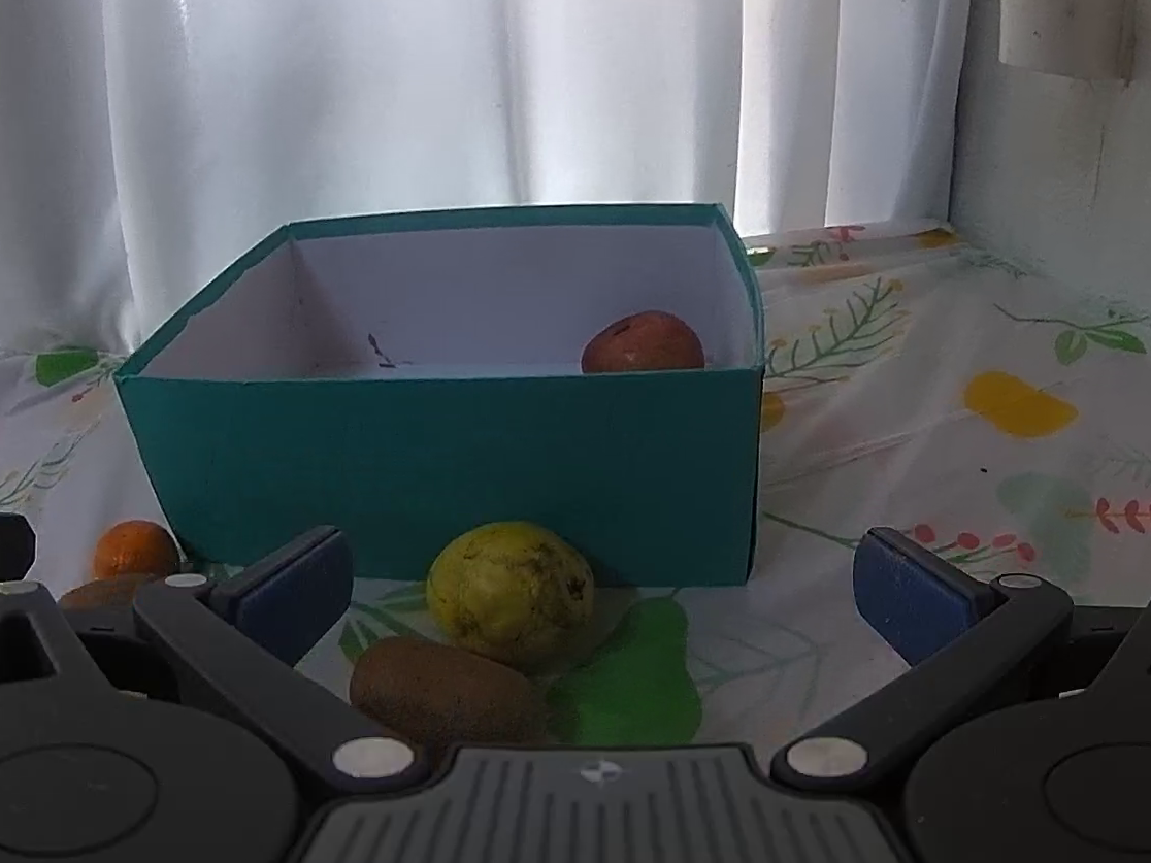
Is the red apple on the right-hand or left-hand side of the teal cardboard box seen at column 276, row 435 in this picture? Right
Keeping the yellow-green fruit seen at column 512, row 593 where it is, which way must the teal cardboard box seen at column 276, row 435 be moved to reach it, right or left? Right
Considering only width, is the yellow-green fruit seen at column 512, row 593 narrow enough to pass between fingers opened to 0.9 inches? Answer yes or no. No
